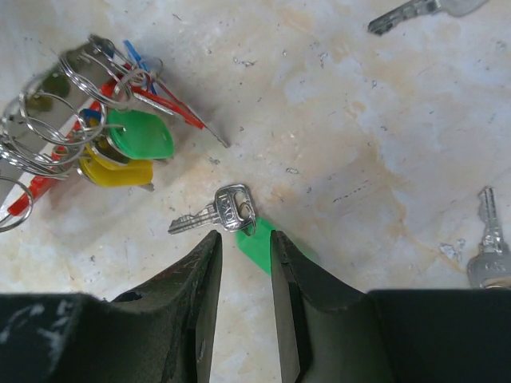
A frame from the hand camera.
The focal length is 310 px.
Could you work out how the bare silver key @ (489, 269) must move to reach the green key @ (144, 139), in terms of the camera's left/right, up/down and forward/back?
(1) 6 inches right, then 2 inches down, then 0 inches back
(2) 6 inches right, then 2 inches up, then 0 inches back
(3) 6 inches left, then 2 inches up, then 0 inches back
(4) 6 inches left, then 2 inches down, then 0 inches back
3
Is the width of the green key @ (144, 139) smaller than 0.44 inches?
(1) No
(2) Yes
1
